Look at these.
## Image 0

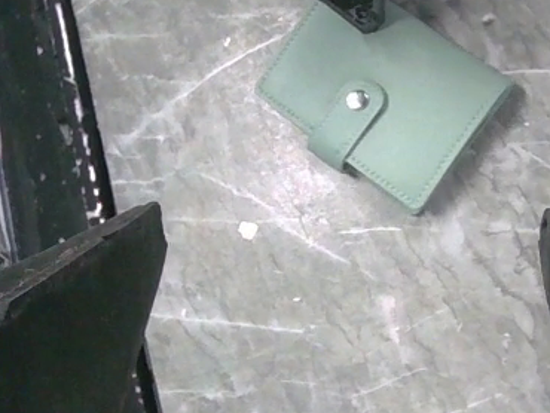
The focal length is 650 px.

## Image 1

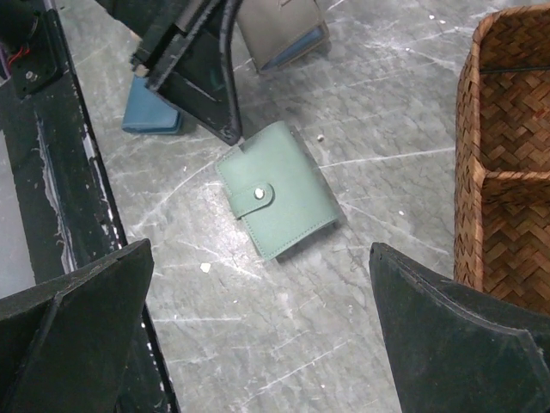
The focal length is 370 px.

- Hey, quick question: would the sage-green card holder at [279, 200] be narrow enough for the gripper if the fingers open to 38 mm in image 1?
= nope
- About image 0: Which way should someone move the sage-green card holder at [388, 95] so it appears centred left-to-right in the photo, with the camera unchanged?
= left
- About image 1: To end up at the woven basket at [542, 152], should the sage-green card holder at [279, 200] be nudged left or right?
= right
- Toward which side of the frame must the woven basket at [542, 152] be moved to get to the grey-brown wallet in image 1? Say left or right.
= left
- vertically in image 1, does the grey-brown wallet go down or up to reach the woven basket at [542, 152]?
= down
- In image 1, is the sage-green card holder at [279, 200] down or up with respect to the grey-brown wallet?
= down
